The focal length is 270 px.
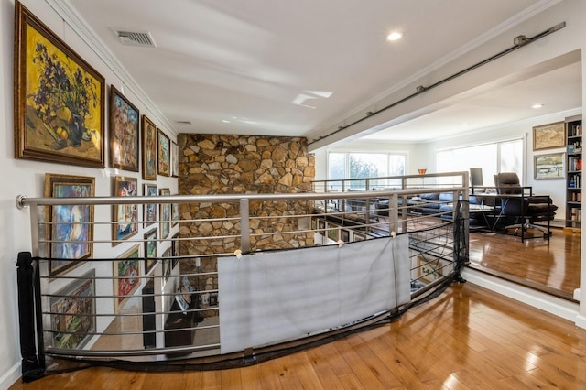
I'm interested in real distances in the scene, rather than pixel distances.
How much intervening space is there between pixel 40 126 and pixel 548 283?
3.87m

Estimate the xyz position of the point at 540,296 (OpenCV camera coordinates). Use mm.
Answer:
(1949, 796, 2146)

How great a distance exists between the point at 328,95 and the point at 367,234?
2.11m

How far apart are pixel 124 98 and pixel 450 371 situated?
11.6 feet

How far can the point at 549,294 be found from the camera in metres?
2.08

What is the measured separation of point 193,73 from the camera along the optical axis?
2969 millimetres

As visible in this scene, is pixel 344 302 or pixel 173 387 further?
pixel 344 302

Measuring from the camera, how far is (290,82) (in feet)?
10.7

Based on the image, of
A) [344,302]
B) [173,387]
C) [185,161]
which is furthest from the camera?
[185,161]

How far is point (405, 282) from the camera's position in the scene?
2.03m

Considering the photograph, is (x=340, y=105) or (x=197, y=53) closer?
(x=197, y=53)

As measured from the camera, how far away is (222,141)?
658 cm

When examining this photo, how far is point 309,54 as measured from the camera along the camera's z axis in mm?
2570

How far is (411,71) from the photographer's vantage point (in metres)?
3.02

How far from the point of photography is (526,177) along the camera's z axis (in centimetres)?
610

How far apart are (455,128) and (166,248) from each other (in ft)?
23.3

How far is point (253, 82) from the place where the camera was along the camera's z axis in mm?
3229

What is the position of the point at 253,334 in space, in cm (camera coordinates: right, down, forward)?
(-22, 78, 153)

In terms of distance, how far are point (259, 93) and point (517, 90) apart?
3.86 metres

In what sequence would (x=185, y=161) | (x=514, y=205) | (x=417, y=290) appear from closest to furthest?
(x=417, y=290) → (x=514, y=205) → (x=185, y=161)

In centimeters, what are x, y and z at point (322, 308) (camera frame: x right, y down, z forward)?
(18, 71, 169)

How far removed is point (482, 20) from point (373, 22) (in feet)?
2.79
